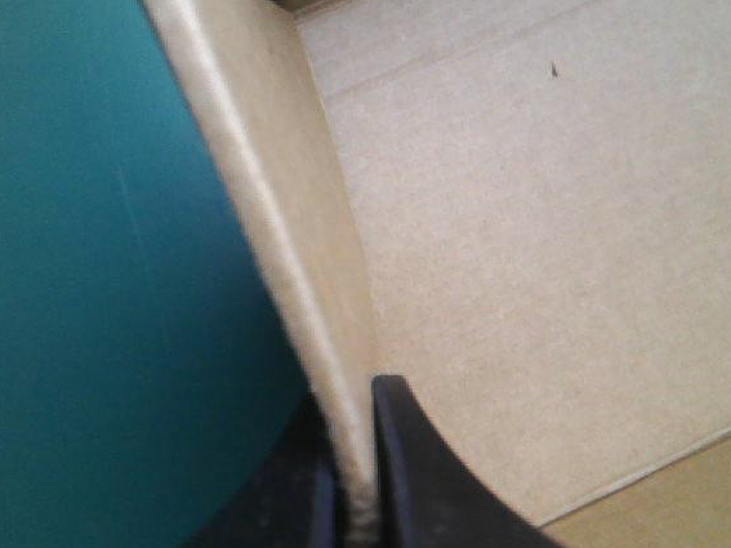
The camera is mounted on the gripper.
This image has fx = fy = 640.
So how far away from us is the surface at [177, 133] in this picture? ~22.1 centimetres
Can you tell me whether the surface at [72, 495] or the surface at [380, 417] is closer to the camera? The surface at [380, 417]
Can you tell me which is farther away, the surface at [218, 517] or the surface at [56, 322]? The surface at [56, 322]
Could you estimate how far the surface at [263, 373] is from the camera? ~22.5 centimetres
What's the depth to the surface at [58, 502]? ~22.1 centimetres
